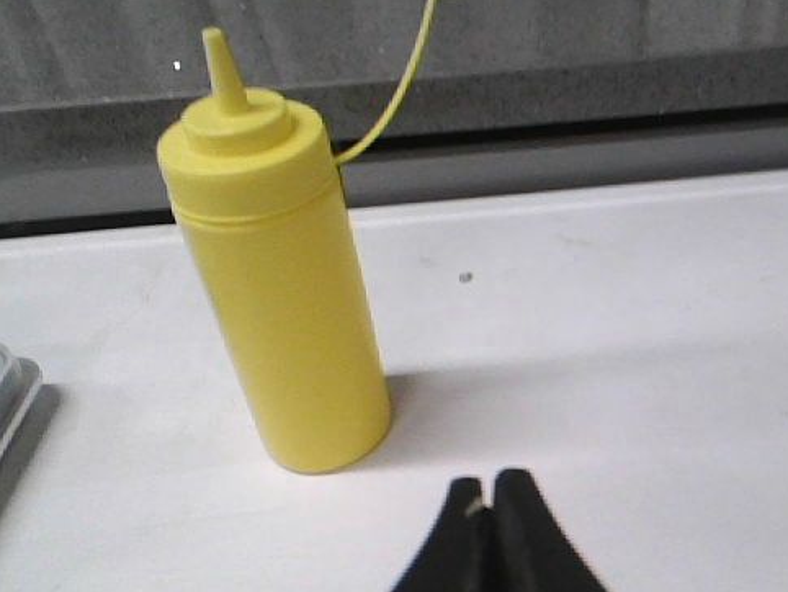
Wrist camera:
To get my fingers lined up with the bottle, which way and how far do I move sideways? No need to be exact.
0.09 m left
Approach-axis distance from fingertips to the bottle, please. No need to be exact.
0.18 m
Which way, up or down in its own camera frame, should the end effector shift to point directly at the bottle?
Up
